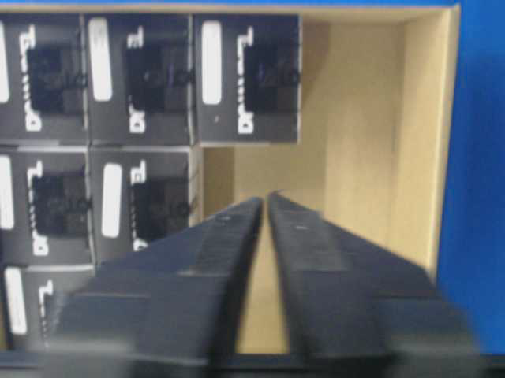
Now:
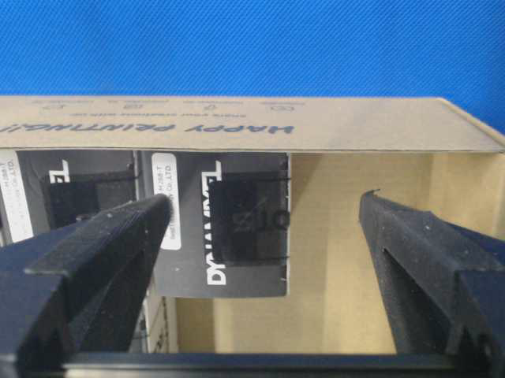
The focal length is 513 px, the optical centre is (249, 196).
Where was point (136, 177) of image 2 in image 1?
[190, 44]
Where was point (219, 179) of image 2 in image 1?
[251, 43]
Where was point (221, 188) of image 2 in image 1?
[251, 51]
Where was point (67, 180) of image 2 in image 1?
[140, 44]
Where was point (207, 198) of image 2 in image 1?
[240, 59]
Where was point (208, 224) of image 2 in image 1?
[241, 81]
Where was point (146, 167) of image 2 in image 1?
[198, 34]
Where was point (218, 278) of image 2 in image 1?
[247, 127]
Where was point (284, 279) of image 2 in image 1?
[295, 129]
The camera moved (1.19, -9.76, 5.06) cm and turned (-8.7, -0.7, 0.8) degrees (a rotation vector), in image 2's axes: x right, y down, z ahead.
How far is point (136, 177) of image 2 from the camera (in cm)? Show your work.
In image 1: (190, 44)
Lens distortion: small
Corrected for the turn = (190, 44) rotated by (8.7, 0.7, -0.8) degrees = (190, -44)
Disparity in y = -44 - 177 = -221 px
Pixels from centre = -44 - 196 = -240 px
Depth = (focal length × move down - pixels from centre × move ahead) / disparity = (513 × (-9.76) - (-240) × 5.06) / (-221) = (-5006.88 - (-1214.4)) / (-221) = -3792.48 / (-221) = 17.2 cm
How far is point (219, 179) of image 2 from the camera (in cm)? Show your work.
In image 1: (251, 43)
Lens distortion: small
Corrected for the turn = (251, 43) rotated by (8.7, 0.7, -0.8) degrees = (255, -47)
Disparity in y = -47 - 179 = -226 px
Pixels from centre = -47 - 196 = -243 px
Depth = (focal length × move down - pixels from centre × move ahead) / disparity = (513 × (-9.76) - (-243) × 5.06) / (-226) = (-5006.88 - (-1229.58)) / (-226) = -3777.3 / (-226) = 16.7 cm
